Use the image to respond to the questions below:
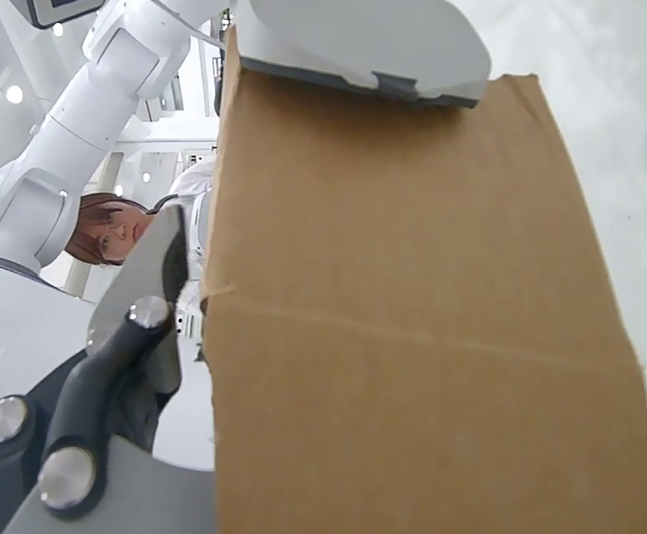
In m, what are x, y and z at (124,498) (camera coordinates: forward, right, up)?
(0.056, -0.028, -0.034)

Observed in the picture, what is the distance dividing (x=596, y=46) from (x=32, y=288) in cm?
49.2

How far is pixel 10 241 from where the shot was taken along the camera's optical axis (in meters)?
0.412

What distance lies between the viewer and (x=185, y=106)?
5328 mm

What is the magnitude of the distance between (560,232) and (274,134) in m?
0.057

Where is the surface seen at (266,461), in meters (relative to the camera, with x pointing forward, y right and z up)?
(0.056, -0.008, -0.026)

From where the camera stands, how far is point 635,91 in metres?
0.209

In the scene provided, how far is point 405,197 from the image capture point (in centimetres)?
7.6

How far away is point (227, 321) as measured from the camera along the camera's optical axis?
2.36 inches

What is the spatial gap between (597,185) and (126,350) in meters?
0.266

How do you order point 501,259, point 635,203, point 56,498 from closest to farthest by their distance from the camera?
point 56,498 → point 501,259 → point 635,203

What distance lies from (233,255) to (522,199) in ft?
0.189

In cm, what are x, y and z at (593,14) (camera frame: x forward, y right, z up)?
(22.0, 15.2, 13.9)

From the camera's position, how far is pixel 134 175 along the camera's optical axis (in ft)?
17.131

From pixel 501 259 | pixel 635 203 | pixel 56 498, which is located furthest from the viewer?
pixel 635 203

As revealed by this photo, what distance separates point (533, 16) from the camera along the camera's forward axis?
265mm

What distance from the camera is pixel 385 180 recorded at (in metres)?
0.077

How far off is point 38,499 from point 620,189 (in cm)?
27.7

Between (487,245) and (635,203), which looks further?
(635,203)

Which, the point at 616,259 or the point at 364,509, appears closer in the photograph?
the point at 364,509

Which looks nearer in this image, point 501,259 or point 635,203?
point 501,259

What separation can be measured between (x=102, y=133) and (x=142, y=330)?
0.451 metres

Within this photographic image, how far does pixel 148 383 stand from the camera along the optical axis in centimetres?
7.7
